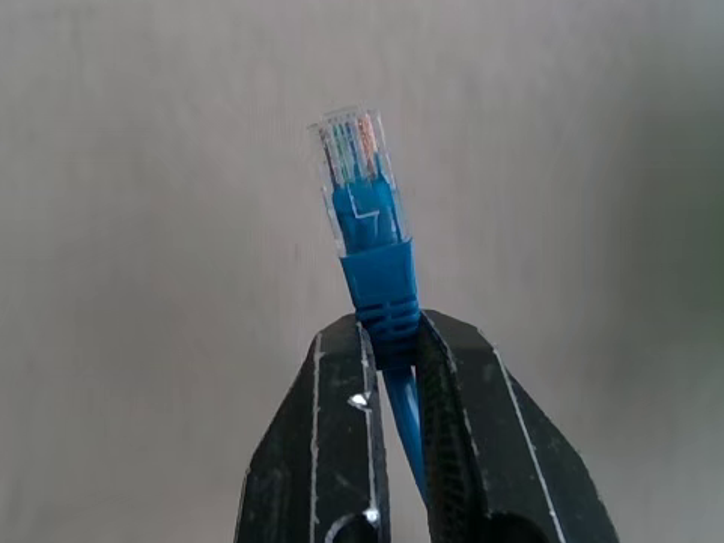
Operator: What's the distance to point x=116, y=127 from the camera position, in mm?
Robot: 117 millimeters or so.
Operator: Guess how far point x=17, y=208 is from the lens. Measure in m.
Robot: 0.116 meters, roughly.
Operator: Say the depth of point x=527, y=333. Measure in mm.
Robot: It's roughly 125 millimeters from the lens.
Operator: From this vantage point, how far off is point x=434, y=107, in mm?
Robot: About 122 millimeters from the camera.
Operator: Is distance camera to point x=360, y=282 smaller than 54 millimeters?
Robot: No
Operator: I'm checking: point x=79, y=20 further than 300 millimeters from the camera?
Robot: No
